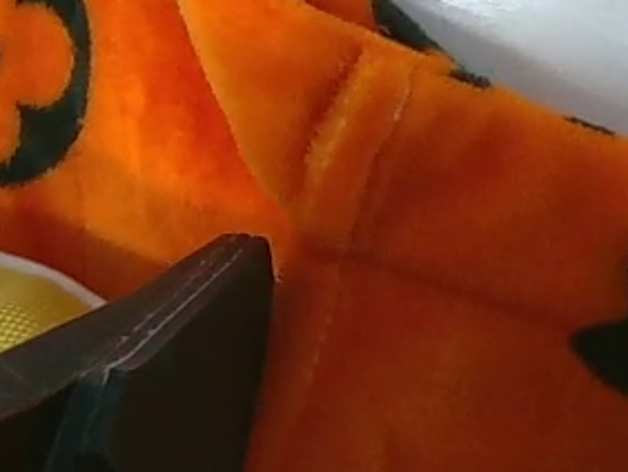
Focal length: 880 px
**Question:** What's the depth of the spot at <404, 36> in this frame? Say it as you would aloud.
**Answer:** sixteen centimetres

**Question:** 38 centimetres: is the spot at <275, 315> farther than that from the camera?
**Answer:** nope

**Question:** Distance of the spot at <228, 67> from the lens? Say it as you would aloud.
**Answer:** fifteen centimetres

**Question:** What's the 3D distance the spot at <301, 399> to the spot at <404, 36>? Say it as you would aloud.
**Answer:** seven centimetres

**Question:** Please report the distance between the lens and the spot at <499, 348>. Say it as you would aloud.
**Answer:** fifteen centimetres

